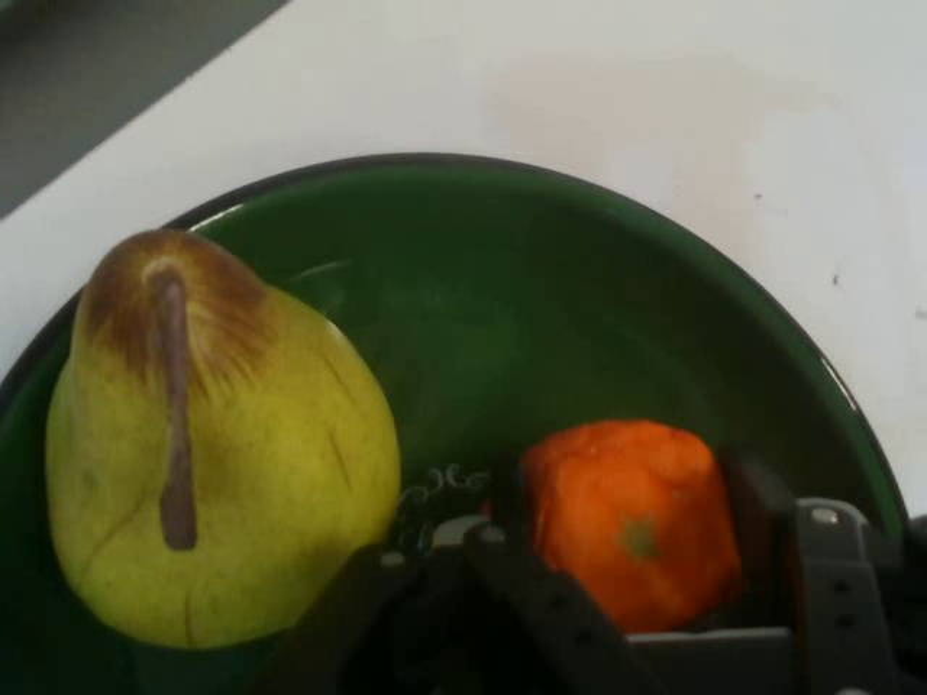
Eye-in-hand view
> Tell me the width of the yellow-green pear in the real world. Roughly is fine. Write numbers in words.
seven centimetres
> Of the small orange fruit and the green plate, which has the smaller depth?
the small orange fruit
